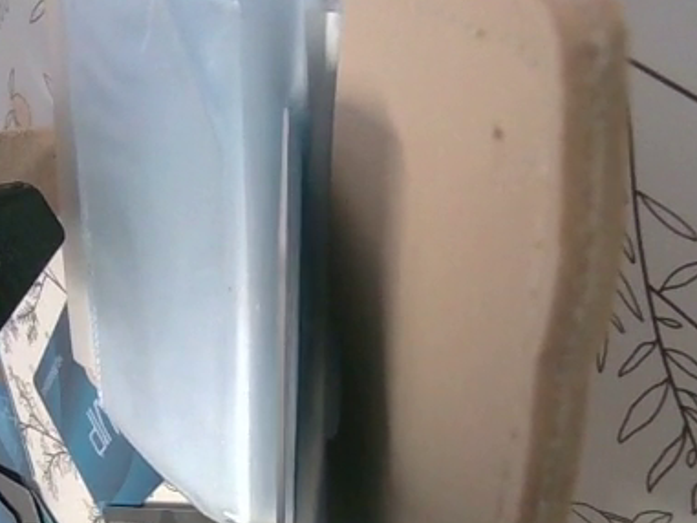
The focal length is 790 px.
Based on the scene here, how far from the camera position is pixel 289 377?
0.12 meters

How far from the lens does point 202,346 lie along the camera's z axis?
0.13 metres

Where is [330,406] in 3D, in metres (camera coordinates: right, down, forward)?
(-0.003, 0.021, 0.113)

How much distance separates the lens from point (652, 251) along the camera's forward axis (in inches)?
3.45

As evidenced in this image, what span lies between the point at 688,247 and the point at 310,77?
0.170 ft

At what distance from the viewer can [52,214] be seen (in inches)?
6.26

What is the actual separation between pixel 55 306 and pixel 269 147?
0.407 feet

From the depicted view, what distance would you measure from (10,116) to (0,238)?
0.191ft

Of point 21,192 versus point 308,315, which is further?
point 21,192

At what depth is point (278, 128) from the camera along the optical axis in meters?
0.11

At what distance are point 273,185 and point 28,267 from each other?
7.3 cm

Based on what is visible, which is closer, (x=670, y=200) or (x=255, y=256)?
(x=670, y=200)

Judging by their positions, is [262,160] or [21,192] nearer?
[262,160]

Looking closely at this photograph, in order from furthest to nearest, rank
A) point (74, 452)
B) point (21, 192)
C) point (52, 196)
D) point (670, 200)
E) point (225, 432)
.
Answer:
1. point (74, 452)
2. point (52, 196)
3. point (21, 192)
4. point (225, 432)
5. point (670, 200)

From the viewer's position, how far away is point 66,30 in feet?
0.46

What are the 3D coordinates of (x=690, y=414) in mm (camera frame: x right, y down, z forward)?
(37, 17, 89)

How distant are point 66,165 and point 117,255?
23 mm

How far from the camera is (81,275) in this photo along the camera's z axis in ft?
0.54

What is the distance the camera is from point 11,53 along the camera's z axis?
186 mm

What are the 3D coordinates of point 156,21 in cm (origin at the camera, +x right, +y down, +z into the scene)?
(-2.9, -3.6, 11.8)

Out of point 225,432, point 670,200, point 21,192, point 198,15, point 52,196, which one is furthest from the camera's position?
point 52,196

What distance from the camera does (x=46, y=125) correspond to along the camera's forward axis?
18.2 cm

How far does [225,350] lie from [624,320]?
0.06m
